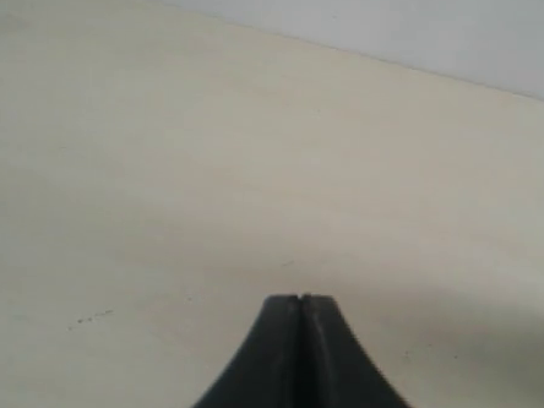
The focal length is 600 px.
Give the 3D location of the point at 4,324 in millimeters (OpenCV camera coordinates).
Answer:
(-134, 60, 315)

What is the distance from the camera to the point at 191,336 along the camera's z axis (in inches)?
12.87

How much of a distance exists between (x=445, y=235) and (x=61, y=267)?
25.7cm

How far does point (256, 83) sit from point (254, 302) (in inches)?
10.50

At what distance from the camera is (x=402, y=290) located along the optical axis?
0.381 meters

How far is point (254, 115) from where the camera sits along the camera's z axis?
0.515m

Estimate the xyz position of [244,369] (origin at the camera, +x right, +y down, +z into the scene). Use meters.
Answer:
(-0.004, 0.024, 0.089)

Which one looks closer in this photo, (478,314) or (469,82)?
(478,314)

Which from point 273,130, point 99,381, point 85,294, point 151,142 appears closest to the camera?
point 99,381

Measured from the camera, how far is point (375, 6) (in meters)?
0.624

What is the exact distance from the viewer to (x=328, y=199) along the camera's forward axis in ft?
1.450

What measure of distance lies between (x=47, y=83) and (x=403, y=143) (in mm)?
301

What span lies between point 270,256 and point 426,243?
4.59 inches

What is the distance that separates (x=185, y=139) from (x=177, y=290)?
0.513 feet

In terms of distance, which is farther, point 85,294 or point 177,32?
point 177,32

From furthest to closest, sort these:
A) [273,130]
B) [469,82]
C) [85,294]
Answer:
[469,82] > [273,130] > [85,294]

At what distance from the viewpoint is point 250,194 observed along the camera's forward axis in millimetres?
430

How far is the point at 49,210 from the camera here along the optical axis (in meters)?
0.383

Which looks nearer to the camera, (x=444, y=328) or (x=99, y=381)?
(x=99, y=381)

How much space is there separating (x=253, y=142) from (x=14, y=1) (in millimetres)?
303

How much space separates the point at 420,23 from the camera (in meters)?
0.627

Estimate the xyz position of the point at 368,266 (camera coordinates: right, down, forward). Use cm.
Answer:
(6.3, 4.1, 39.2)

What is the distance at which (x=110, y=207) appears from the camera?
1.291ft
